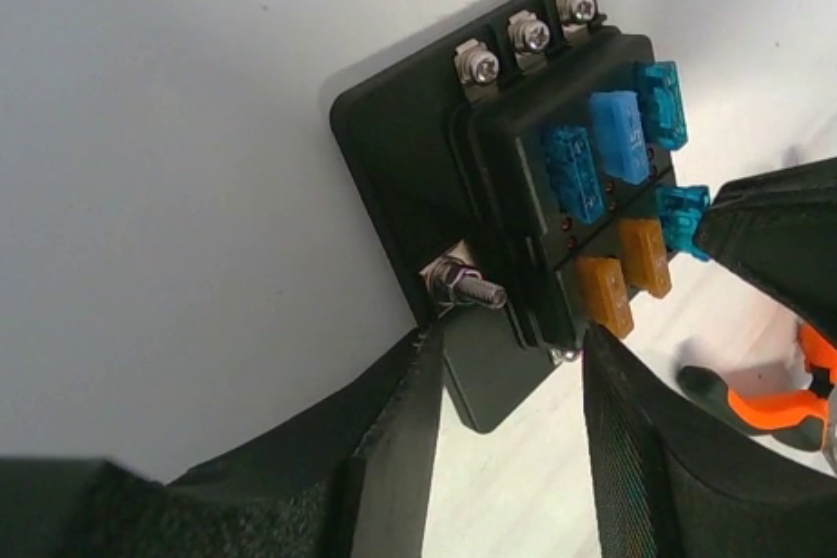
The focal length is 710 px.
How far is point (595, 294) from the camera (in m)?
0.15
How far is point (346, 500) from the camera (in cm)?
7.3
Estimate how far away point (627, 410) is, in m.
0.10
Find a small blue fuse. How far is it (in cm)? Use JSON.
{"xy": [569, 154], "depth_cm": 13.5}
